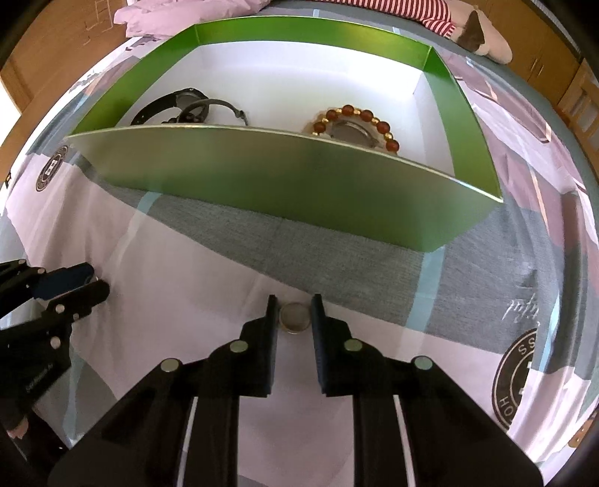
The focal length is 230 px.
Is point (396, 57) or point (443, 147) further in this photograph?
point (396, 57)

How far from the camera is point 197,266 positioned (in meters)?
0.135

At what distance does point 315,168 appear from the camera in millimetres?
93

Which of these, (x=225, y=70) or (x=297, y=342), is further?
(x=225, y=70)

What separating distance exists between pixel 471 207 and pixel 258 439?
0.549 ft

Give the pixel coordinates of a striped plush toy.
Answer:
(449, 19)

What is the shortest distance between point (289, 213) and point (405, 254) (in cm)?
7.9

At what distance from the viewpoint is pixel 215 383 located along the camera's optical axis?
6.1cm

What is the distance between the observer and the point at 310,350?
119mm

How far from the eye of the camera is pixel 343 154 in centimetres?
8.1

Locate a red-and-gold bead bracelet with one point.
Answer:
[359, 120]

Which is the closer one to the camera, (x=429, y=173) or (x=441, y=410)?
(x=441, y=410)

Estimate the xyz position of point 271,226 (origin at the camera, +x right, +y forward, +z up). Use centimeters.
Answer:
(-1.6, 14.5, 1.1)

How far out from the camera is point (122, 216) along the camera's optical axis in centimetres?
14.8

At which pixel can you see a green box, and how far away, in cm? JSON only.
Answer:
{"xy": [262, 175], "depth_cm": 10.7}

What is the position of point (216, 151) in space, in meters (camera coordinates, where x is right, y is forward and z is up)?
(-0.037, 0.096, 0.042)

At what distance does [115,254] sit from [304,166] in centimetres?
15.3

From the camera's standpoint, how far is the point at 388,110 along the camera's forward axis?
0.190 metres

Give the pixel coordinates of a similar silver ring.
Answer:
(294, 317)

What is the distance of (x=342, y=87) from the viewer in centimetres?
20.2

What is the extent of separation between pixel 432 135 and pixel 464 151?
6.2 cm
